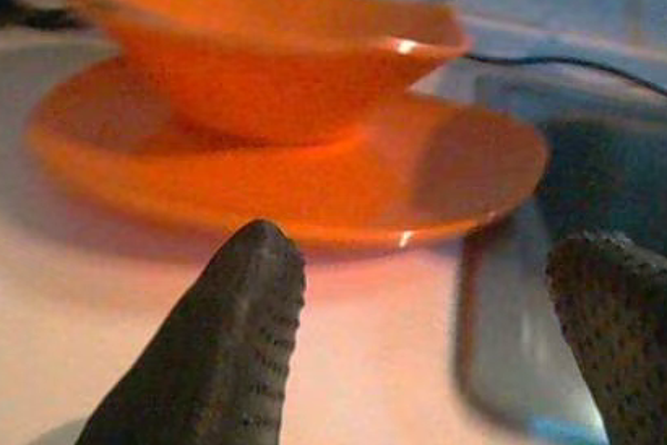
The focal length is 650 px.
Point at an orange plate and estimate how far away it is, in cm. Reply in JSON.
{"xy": [430, 171], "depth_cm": 31.4}
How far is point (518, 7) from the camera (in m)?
0.583
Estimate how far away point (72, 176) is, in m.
0.234
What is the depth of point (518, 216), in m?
0.296
